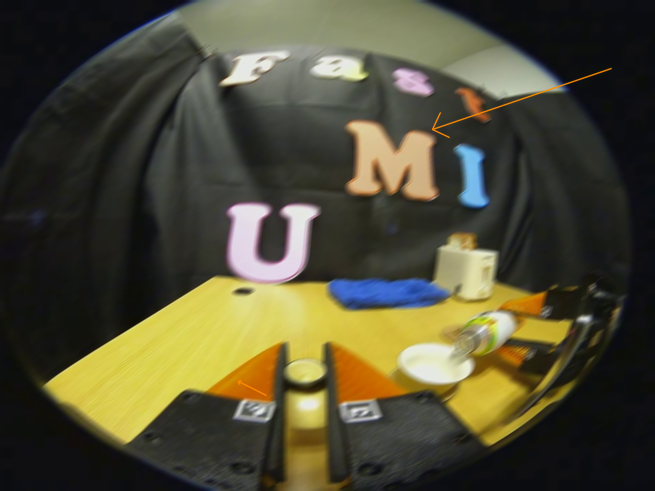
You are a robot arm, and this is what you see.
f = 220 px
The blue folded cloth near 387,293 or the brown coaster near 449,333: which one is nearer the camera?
The brown coaster
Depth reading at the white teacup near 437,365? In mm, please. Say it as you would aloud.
One hundred eighty-five millimetres
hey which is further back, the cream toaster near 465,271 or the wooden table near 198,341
The cream toaster
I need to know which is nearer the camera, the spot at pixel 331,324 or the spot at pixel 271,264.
The spot at pixel 331,324
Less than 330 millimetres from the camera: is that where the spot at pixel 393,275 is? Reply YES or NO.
NO
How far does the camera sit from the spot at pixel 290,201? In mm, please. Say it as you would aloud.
Seven hundred seventy-five millimetres
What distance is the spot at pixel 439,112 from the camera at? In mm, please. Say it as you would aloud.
Seven hundred thirty-eight millimetres
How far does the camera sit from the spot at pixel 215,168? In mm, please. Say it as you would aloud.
Seven hundred twenty-one millimetres
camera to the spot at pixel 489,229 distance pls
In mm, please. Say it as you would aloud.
Eight hundred twenty-seven millimetres
